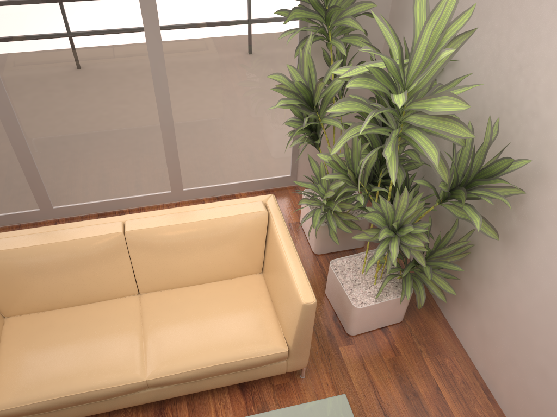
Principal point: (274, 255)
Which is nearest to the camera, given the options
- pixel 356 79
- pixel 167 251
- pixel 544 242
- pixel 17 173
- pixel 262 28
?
pixel 356 79

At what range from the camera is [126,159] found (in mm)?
3637

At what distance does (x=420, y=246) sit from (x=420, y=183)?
34 cm

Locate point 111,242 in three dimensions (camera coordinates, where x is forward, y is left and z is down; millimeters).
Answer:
(2595, 882, -68)

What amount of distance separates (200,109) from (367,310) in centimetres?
187

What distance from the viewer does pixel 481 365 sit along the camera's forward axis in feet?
9.70

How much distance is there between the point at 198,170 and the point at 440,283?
82.2 inches

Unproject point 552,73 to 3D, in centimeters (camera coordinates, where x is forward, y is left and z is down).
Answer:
(207, -120, -78)

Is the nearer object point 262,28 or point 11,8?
point 11,8

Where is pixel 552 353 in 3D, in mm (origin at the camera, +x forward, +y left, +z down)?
(2345, -1357, 480)

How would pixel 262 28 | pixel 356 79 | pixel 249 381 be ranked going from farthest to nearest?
pixel 262 28 → pixel 249 381 → pixel 356 79

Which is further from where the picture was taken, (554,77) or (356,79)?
(554,77)

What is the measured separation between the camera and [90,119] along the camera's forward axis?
3.34 meters

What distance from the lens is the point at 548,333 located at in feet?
7.71

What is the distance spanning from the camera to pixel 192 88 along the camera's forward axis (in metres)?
3.36

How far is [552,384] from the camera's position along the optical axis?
2.38 metres

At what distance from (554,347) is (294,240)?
1.96 meters

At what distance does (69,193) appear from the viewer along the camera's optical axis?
372 cm

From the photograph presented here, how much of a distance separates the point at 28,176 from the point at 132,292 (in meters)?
1.44

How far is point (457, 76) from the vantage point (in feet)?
8.92

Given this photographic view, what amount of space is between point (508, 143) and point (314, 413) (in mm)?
1637

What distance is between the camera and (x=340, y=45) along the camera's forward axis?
2639mm

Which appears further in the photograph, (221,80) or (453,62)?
(221,80)
